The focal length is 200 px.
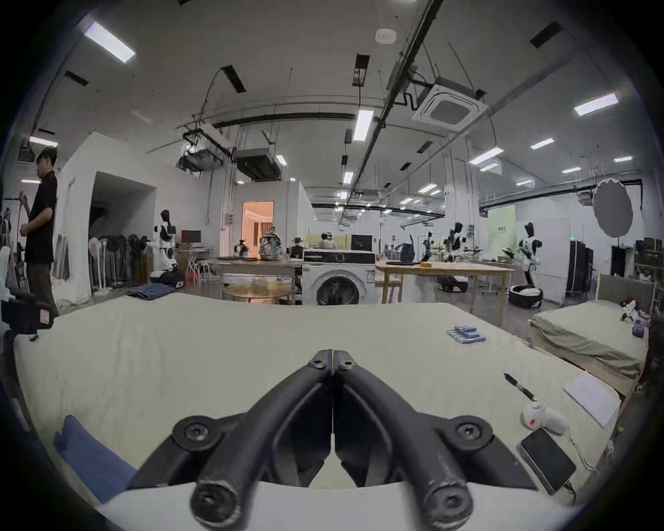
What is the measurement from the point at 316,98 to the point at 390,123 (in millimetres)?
3057

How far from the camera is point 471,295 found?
137.23 inches

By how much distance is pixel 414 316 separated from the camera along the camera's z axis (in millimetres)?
877

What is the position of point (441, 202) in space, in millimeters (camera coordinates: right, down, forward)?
(4988, -2887, 7749)

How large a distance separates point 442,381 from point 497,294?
467.5 cm

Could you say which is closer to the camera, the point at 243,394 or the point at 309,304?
the point at 243,394

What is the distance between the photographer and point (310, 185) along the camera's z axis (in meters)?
8.710

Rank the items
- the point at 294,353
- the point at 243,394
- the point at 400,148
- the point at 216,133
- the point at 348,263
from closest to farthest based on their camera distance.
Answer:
1. the point at 243,394
2. the point at 294,353
3. the point at 348,263
4. the point at 216,133
5. the point at 400,148

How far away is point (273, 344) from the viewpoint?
59.1 cm

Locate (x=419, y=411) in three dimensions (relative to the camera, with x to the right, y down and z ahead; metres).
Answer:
(0.179, 0.299, 0.305)

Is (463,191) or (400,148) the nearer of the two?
(463,191)

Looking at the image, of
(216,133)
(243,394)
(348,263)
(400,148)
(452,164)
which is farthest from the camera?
(400,148)

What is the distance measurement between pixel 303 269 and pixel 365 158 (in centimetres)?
540.0

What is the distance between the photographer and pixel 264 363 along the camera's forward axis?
1.568 ft

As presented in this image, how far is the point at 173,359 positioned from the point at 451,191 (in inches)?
301.20

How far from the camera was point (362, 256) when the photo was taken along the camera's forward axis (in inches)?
61.13

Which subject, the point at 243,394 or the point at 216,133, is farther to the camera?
the point at 216,133

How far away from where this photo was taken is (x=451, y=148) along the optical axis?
5419mm

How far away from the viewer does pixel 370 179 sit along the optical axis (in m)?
8.663

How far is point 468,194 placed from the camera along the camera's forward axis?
5.497 metres

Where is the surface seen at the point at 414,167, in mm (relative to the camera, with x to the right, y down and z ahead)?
(3979, -4752, 8239)

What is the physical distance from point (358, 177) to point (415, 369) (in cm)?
785.5

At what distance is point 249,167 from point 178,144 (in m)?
2.613
